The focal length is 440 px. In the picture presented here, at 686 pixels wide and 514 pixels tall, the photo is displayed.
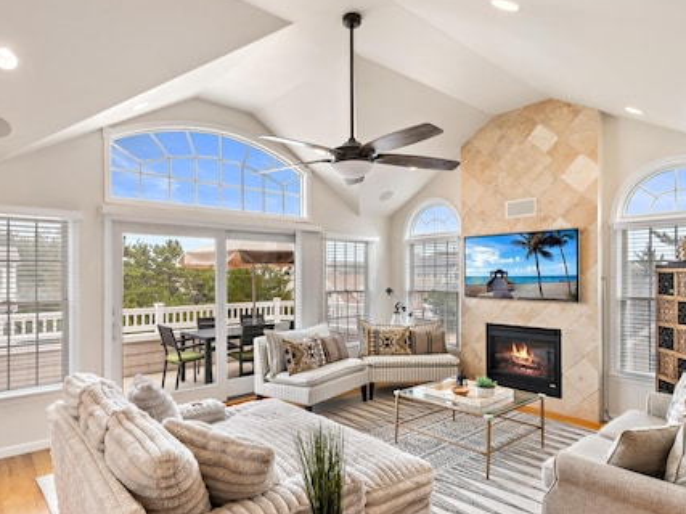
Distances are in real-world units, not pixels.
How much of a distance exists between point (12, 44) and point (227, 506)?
2.84 meters

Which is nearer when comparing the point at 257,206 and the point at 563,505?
the point at 563,505

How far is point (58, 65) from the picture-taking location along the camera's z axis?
2795 millimetres

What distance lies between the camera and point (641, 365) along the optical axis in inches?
181

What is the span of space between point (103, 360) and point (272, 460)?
121 inches

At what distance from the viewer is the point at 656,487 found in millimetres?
2022

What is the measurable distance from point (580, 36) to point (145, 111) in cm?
368

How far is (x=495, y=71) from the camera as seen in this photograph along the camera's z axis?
4344 millimetres

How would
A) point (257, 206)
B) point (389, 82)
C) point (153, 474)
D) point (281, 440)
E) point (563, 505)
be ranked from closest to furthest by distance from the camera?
point (153, 474), point (563, 505), point (281, 440), point (389, 82), point (257, 206)

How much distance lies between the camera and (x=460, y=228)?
6036mm

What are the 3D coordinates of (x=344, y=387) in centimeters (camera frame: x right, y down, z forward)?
(1, 146, 491)

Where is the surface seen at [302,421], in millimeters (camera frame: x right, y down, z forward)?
(-283, 1143, 3035)

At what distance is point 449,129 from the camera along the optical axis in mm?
5496

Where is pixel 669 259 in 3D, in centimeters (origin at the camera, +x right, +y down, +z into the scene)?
(316, 3, 444)

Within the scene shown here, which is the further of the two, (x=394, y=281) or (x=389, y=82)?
(x=394, y=281)

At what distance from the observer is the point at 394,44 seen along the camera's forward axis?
3873 millimetres

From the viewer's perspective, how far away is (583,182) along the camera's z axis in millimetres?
4797

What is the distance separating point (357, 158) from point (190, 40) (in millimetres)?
1353

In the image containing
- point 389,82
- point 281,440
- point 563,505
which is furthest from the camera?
point 389,82

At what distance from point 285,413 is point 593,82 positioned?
337 cm

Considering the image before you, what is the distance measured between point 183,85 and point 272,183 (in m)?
1.99

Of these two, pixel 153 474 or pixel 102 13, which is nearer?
pixel 153 474

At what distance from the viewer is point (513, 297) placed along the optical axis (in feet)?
17.5
